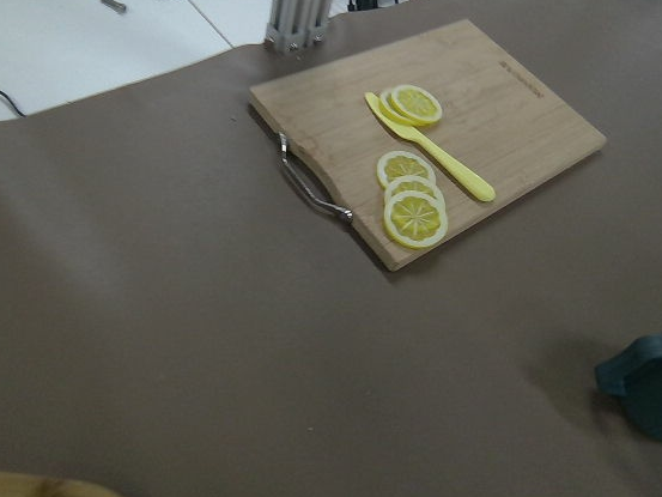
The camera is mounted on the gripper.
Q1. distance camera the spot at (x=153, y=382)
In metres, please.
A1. About 0.390 metres

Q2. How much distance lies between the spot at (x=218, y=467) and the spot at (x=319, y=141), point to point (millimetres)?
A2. About 299 millimetres

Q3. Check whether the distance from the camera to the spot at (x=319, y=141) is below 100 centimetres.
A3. Yep

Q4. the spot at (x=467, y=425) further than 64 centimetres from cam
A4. Nope

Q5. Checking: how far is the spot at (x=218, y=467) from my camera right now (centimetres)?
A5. About 36.7 centimetres

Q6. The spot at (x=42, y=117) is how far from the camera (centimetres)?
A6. About 50.0 centimetres

